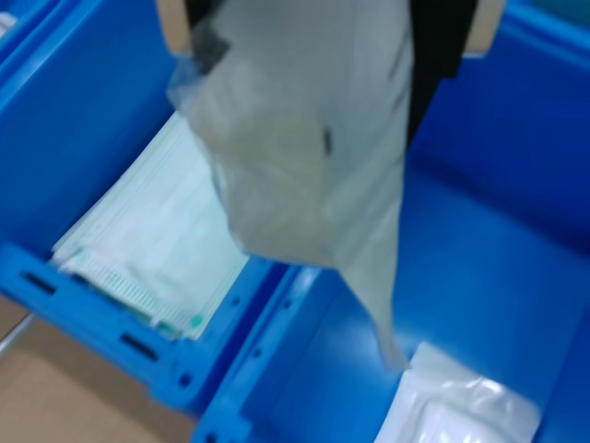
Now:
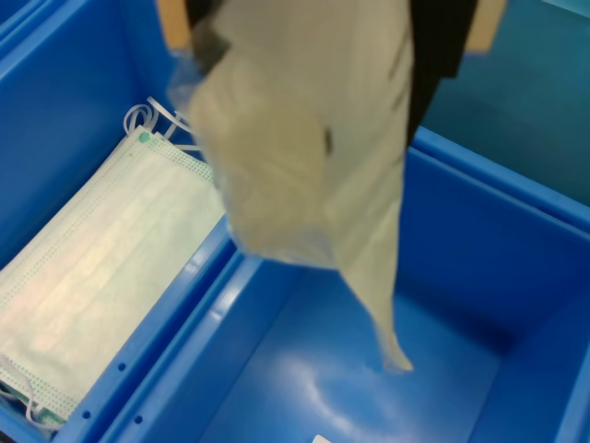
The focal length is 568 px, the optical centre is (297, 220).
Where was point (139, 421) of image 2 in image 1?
[286, 305]
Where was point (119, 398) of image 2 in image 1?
[264, 286]
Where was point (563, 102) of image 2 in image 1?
out of view
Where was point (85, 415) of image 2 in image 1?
[233, 303]
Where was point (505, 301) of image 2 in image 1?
out of view
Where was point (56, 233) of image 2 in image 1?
[149, 162]
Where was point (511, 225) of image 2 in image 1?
out of view
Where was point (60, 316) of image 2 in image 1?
[163, 239]
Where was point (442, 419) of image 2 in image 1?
[540, 324]
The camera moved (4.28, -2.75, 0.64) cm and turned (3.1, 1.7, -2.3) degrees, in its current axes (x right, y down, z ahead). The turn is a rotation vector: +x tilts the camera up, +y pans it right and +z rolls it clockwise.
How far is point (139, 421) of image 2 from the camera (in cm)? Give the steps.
Same point in image 1: (286, 305)
Lens distortion: small
With the camera's turn undone = (286, 305) rotated by (-3.1, -1.7, 2.3) degrees = (265, 336)
Parallax in x = 265 − 139 = 126 px
Pixels from centre = 265 − 297 = -32 px
Depth = (focal length × move right − pixels from centre × move ahead) / parallax = (568 × 4.28 − (-32) × 0.64) / 126 = (2431.04 − (-20.48)) / 126 = 2451.52 / 126 = 19.5 cm
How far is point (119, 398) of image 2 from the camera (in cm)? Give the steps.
Same point in image 1: (264, 286)
Lens distortion: small
With the camera's turn undone = (264, 286) rotated by (-3.1, -1.7, 2.3) degrees = (243, 316)
Parallax in x = 243 − 119 = 124 px
Pixels from centre = 243 − 297 = -54 px
Depth = (focal length × move right − pixels from centre × move ahead) / parallax = (568 × 4.28 − (-54) × 0.64) / 124 = (2431.04 − (-34.56)) / 124 = 2465.6 / 124 = 19.9 cm
